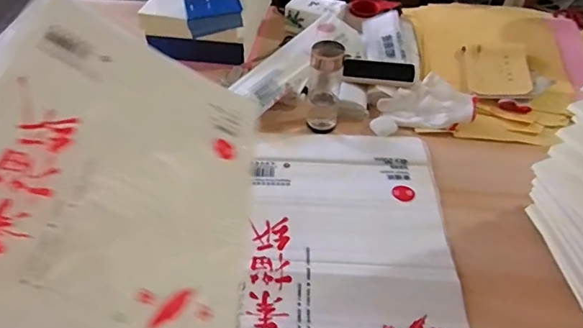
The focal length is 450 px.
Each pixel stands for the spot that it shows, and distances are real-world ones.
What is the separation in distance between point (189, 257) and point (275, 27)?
34.41 inches

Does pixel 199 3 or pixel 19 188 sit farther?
pixel 199 3

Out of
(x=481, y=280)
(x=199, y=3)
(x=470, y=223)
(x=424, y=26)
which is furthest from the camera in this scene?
(x=424, y=26)

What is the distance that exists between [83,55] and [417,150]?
64.5 centimetres

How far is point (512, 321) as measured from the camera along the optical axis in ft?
2.31

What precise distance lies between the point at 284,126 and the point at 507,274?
51.0 centimetres

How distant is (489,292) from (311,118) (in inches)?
18.36

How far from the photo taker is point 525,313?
2.334ft

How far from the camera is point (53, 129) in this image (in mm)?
547

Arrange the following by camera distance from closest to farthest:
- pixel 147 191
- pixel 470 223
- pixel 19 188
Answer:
pixel 19 188 → pixel 147 191 → pixel 470 223

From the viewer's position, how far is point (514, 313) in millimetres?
713

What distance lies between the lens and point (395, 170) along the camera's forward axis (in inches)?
35.68

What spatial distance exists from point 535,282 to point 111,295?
2.087 ft

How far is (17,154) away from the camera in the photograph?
497mm

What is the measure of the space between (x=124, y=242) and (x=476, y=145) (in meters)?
0.75

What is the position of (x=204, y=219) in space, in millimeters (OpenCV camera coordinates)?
(-122, 76, 616)

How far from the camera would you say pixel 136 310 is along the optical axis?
1.607ft

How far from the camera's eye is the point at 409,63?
1092 millimetres

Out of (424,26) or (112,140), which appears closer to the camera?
(112,140)

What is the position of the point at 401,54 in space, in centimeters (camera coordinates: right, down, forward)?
(25.6, -25.9, 111.9)

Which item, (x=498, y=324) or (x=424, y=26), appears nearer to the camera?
(x=498, y=324)

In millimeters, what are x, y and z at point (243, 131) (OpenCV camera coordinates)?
(-83, -55, 763)

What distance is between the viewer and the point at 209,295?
55.6cm
